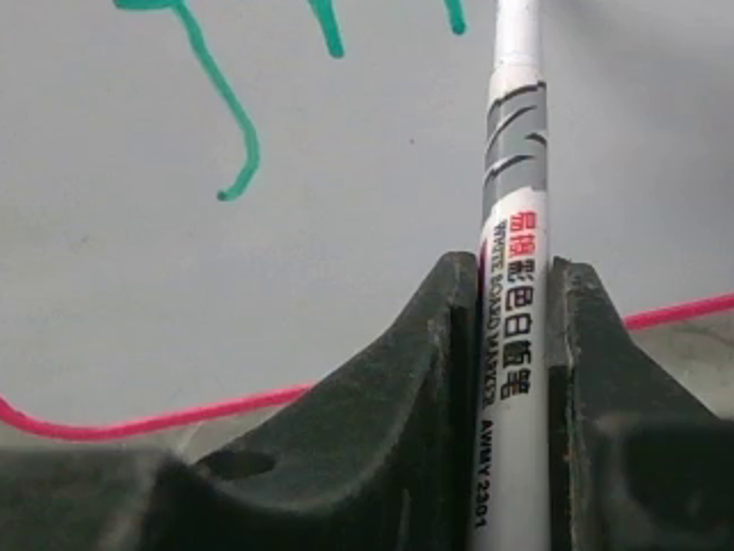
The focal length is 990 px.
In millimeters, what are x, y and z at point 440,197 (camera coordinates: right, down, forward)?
(18, -19, 239)

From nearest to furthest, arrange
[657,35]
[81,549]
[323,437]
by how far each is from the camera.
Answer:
[81,549], [323,437], [657,35]

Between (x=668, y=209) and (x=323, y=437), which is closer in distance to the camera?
(x=323, y=437)

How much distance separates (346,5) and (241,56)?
2.5cm

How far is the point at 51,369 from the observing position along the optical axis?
11.34 inches

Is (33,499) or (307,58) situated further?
(307,58)

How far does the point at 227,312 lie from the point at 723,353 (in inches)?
5.60

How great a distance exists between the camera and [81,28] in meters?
0.207

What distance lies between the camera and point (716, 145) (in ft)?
0.732

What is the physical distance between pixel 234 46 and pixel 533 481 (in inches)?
5.02

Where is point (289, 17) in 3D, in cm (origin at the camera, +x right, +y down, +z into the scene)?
(-1.5, -5.2, 20.2)

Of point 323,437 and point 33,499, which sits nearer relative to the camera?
point 33,499

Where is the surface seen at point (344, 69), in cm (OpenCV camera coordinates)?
(-0.4, -4.4, 21.2)

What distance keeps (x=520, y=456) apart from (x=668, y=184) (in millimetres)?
138

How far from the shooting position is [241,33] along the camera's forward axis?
0.206 meters

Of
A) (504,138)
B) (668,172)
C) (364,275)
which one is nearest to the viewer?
(504,138)

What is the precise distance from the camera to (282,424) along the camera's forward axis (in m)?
0.094

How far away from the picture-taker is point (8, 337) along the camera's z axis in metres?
0.279

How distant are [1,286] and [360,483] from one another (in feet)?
0.691

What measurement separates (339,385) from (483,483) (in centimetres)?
2.3

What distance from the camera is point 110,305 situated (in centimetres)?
26.9

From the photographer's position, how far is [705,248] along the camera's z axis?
9.79 inches

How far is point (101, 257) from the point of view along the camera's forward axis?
0.842 ft
